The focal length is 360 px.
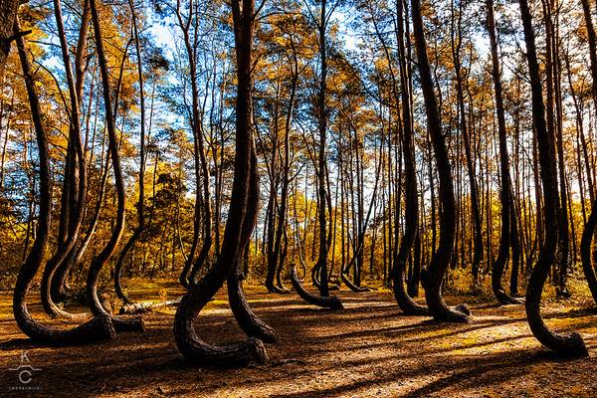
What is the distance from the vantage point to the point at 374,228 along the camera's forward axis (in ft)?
74.8

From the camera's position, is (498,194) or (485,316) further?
(498,194)

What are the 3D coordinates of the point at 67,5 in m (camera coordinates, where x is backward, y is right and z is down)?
(-8.46, -5.43, -4.55)

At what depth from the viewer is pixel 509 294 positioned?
10555 millimetres

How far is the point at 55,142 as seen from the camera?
1560 centimetres

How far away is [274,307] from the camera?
991 cm

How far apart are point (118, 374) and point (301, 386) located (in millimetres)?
2043

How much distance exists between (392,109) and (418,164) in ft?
20.6

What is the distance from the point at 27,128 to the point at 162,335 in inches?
662

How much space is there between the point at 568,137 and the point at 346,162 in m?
12.4

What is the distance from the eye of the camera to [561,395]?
3.29 metres

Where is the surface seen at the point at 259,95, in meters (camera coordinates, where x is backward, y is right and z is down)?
(-16.34, -1.78, -4.72)

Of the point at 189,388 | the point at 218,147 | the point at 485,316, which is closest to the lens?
the point at 189,388

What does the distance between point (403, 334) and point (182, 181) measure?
21.1 metres

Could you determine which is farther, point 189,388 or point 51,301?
point 51,301

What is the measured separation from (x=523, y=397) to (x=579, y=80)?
17337 millimetres

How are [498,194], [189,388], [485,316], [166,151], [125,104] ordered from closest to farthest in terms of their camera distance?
1. [189,388]
2. [485,316]
3. [125,104]
4. [166,151]
5. [498,194]

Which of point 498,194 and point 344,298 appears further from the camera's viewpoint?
point 498,194

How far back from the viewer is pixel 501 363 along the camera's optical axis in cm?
431

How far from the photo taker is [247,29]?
4992 millimetres

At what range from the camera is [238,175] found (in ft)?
14.4

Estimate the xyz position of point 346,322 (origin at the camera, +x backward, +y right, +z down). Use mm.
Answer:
(-7457, 999, 2565)

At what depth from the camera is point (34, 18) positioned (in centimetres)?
818
